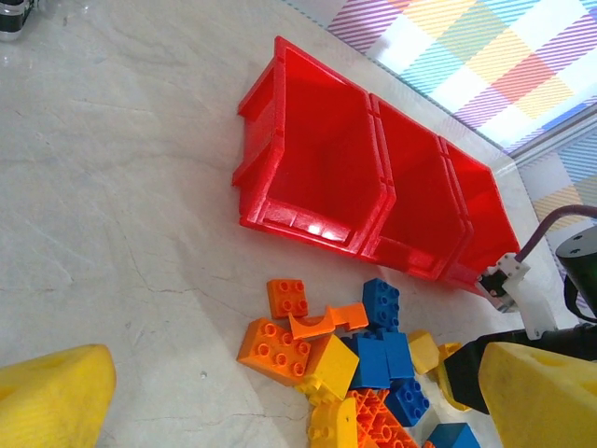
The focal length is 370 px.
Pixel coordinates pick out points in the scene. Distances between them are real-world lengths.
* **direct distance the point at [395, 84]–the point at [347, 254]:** 45 centimeters
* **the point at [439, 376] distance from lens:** 37 centimeters
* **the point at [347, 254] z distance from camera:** 34 centimeters
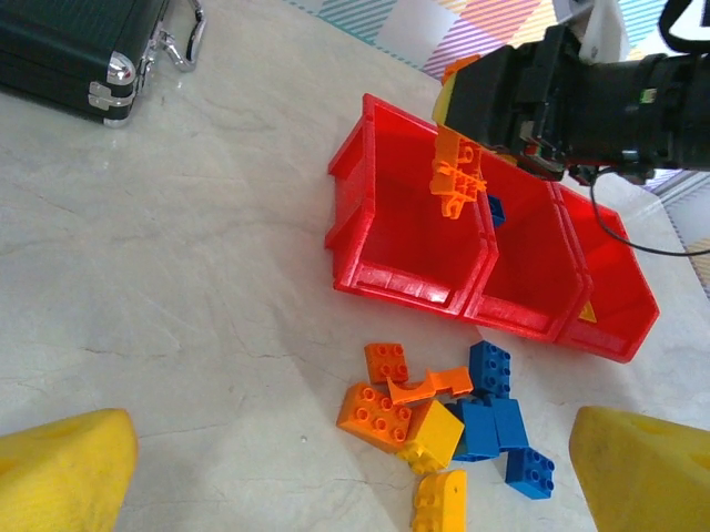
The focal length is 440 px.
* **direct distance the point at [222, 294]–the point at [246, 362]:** 5 centimeters
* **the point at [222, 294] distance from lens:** 32 centimeters
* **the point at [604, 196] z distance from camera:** 74 centimeters
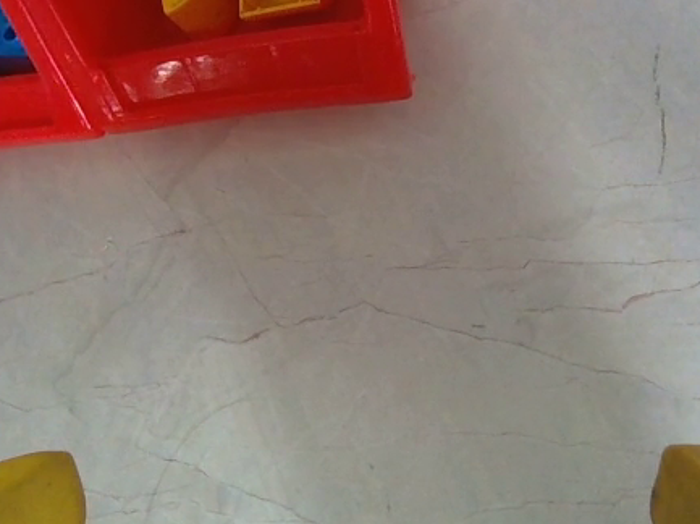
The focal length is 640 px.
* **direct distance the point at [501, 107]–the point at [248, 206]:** 11 centimeters
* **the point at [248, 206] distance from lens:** 26 centimeters
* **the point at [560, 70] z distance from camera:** 23 centimeters
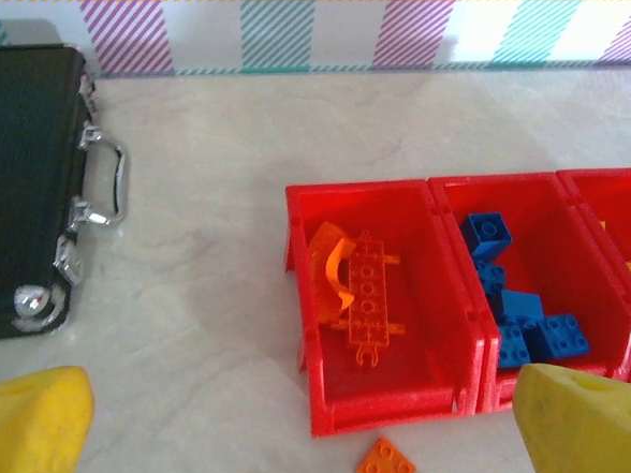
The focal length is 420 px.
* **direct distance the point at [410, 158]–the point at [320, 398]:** 30 centimeters
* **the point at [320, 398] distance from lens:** 28 centimeters
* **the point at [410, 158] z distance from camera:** 48 centimeters
